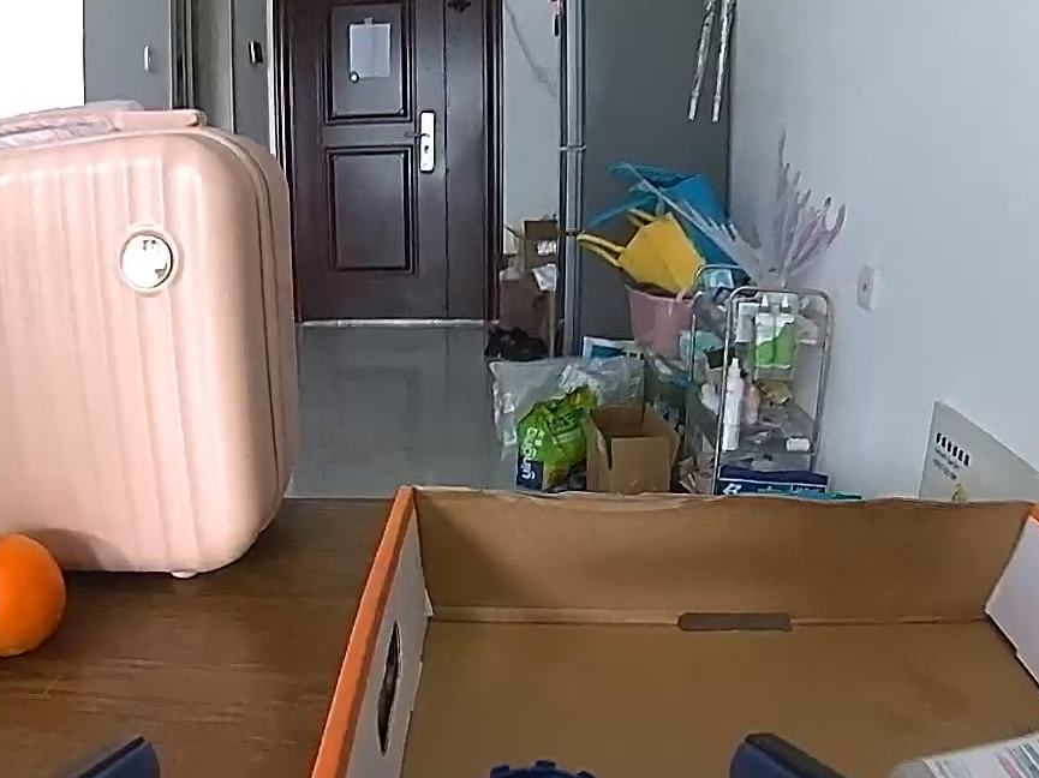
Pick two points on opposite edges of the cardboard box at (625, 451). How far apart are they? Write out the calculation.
Physical size ~ 23.2 cm
Edge pixels: (587, 451), (676, 451)
Size in pixels = 676 - 587 = 89 px
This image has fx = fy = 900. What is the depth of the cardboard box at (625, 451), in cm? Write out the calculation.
Depth = focal length * physical size / size in pixels = 900 * 23.2 / 89 = 234.6 cm
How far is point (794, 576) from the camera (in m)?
0.421
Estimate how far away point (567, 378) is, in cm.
274.2
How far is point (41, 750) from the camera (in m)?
0.342
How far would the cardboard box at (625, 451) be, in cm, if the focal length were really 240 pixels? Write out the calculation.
Depth = focal length * physical size / size in pixels = 240 * 23.2 / 89 = 62.6 cm
